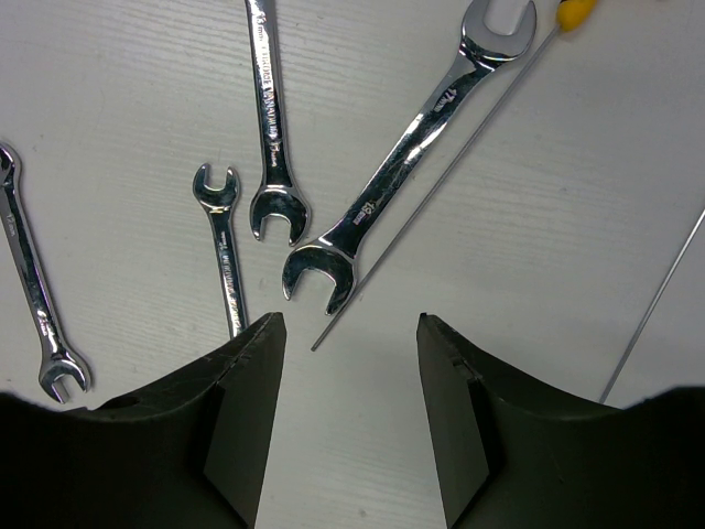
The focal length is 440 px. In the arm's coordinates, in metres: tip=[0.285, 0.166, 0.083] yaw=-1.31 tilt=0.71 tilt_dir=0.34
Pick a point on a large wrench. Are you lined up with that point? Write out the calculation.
Large wrench: pixel (280, 198)
Going straight down, the gripper lands at: (361, 279)
Error right in the picture ≈ -0.042 m
Error up in the picture ≈ 0.042 m
Picture right, in the arm's axes = (cos(yaw), sin(yaw)) = (cos(-1.31), sin(-1.31)) = (0.258, -0.966)
Picture up, in the arm's axes = (-sin(yaw), cos(yaw)) = (0.966, 0.258)
Move = error right × picture right + error up × picture up = -0.042 × (0.258, -0.966) + 0.042 × (0.966, 0.258) = (0.030, 0.051) m
Goal = tip + move = (0.285, 0.166) + (0.030, 0.051) = (0.315, 0.217) m
Distance to move = √(0.030² + 0.051²) = 0.059 m
Lined up (within 0.02 m)? 0.059 ≥ 0.02, so no
